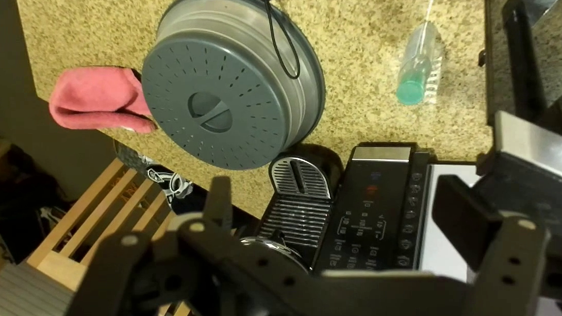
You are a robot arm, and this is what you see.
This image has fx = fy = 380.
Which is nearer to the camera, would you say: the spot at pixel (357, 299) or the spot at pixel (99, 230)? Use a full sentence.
Of the spot at pixel (357, 299) and the spot at pixel (99, 230), the one in front from the camera's view is the spot at pixel (357, 299).
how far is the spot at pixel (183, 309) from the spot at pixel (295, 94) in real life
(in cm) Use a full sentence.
Measured in 3D, the distance from the spot at pixel (295, 94) to the spot at pixel (183, 309) is 84.0 cm.
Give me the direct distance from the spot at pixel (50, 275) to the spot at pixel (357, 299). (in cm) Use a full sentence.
Taking depth into account, the spot at pixel (50, 275) and the spot at pixel (357, 299) are 115.6 cm apart.
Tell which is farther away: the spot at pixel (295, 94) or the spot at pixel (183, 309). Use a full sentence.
Measured from the camera, the farther of the spot at pixel (295, 94) and the spot at pixel (183, 309) is the spot at pixel (183, 309).
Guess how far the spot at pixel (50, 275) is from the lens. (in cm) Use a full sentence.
Judging by eye, the spot at pixel (50, 275) is 100.5 cm from the camera.
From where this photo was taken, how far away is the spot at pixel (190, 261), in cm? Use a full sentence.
The depth at the spot at pixel (190, 261) is 11.1 cm.
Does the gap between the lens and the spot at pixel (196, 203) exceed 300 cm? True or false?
False
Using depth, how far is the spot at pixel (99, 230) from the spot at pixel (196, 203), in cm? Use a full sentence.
Measured in 3D, the distance from the spot at pixel (99, 230) to the spot at pixel (196, 203) is 34.0 cm.
